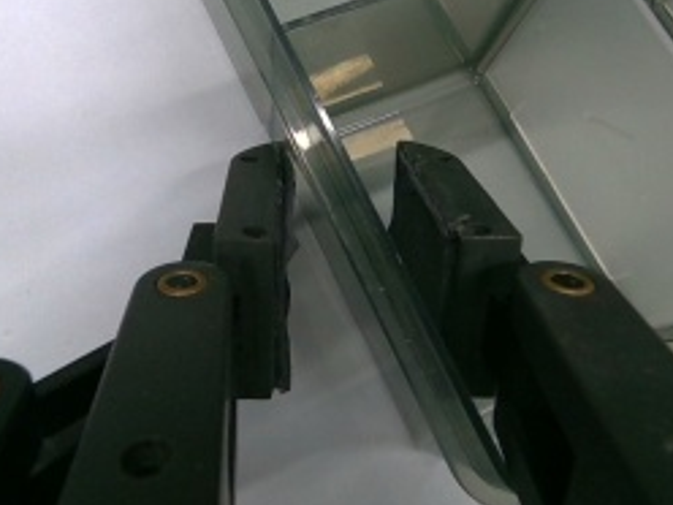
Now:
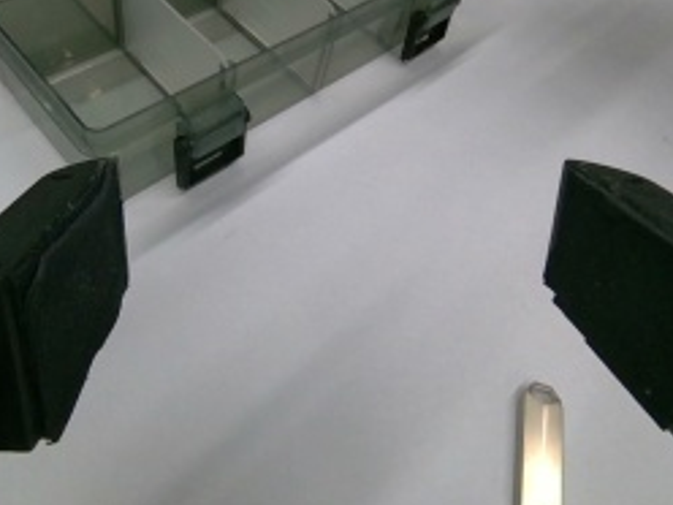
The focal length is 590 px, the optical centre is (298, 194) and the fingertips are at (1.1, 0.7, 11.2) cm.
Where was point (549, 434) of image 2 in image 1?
out of view
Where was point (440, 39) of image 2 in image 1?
out of view
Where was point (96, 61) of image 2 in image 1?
[423, 94]
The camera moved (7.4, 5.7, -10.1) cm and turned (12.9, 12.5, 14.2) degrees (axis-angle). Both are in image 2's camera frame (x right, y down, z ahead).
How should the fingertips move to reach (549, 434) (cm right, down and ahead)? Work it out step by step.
In image 1: out of view, so can't triangulate
Estimated depth: about 17.3 cm
Right of the camera: about 7.5 cm
Down from the camera: about 7.1 cm
From the fingertips = (right, down, depth) - fingertips = (7.5, 7.1, 17.3) - (1.1, 0.7, 11.2) = (6.4, 6.4, 6.1) cm
Between the fingers? no
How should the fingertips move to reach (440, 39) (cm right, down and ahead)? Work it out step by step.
In image 1: out of view, so can't triangulate
Estimated depth: about 26.4 cm
Right of the camera = (x - centre x) * depth / focal length = (440 - 298) * 26.4 / 590 = 6.4 cm
Down from the camera = (y - centre y) * depth / focal length = (39 - 194) * 26.4 / 590 = -6.9 cm
From the fingertips = (right, down, depth) - fingertips = (6.4, -6.9, 26.4) - (1.1, 0.7, 11.2) = (5.3, -7.6, 15.2) cm
Between the fingers? no
